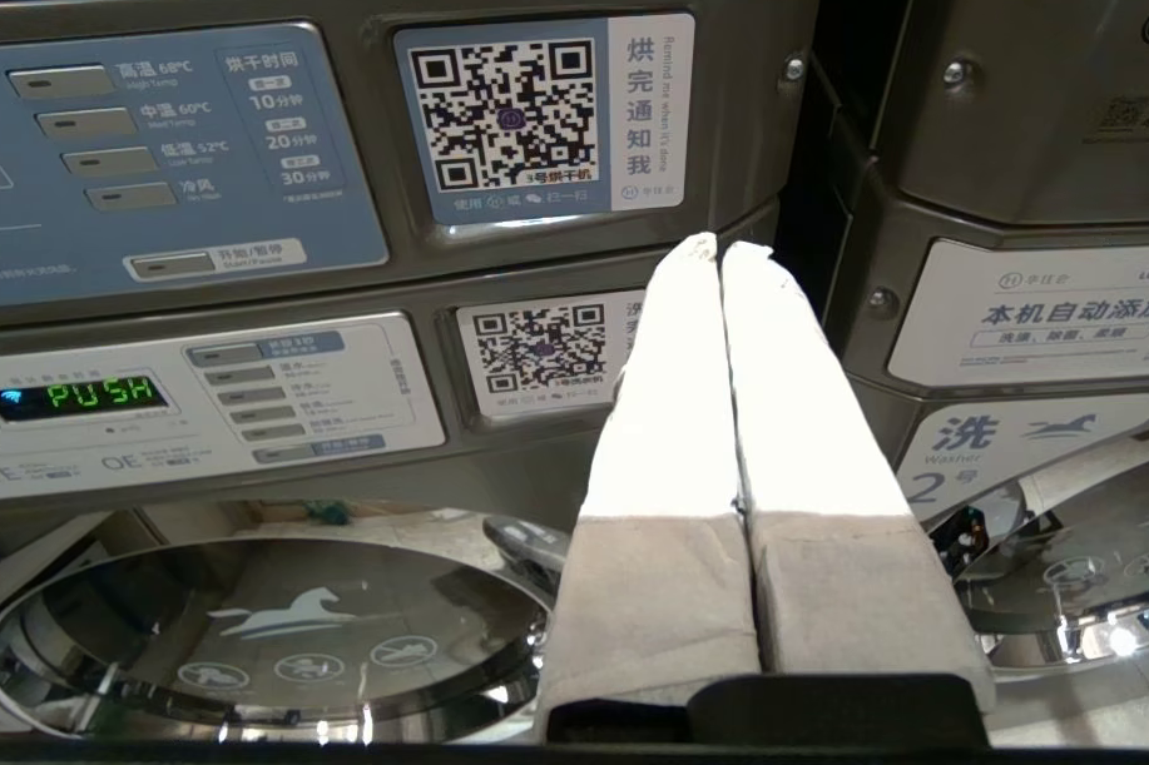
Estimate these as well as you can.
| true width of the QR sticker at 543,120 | 0.100 m. |
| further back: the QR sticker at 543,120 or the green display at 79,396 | The green display. |
